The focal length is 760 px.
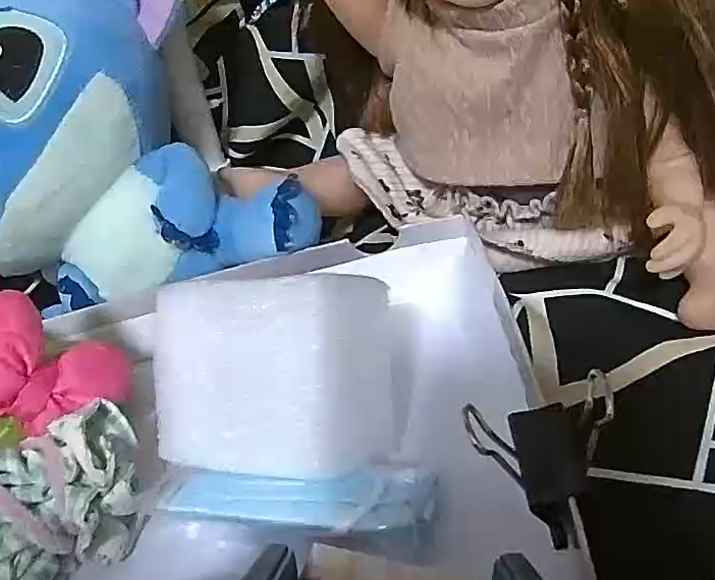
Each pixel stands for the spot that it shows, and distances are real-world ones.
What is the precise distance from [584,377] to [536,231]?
70 millimetres

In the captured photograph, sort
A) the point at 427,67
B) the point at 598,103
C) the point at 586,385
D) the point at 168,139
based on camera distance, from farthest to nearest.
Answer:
the point at 168,139, the point at 427,67, the point at 598,103, the point at 586,385

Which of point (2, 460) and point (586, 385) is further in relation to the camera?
point (586, 385)

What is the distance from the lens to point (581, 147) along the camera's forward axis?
0.284 meters

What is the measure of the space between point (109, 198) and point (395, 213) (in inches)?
4.85

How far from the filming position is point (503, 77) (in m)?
0.282

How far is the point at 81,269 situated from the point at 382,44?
16.3 centimetres

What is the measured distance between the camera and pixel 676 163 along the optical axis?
26.1 cm

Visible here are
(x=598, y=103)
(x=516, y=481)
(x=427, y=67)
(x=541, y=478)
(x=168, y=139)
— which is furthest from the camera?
(x=168, y=139)

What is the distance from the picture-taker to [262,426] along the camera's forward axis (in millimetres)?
214

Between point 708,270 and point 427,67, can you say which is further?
point 427,67

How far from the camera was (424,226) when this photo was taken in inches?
11.84

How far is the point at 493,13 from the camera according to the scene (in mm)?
267

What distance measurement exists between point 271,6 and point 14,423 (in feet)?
0.776

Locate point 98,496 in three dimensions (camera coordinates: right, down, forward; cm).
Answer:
(-7.9, 6.0, 21.3)

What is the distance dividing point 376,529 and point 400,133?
0.622 ft

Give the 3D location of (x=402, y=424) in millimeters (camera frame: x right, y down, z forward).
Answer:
(14, 42, 235)

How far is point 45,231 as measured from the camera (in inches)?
12.22

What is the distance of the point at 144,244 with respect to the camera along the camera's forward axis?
31.6cm

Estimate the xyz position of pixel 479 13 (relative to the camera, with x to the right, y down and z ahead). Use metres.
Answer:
(0.044, -0.104, 0.268)

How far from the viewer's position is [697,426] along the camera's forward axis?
22.0 cm

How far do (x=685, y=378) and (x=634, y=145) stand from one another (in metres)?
0.090

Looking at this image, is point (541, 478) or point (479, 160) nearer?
point (541, 478)
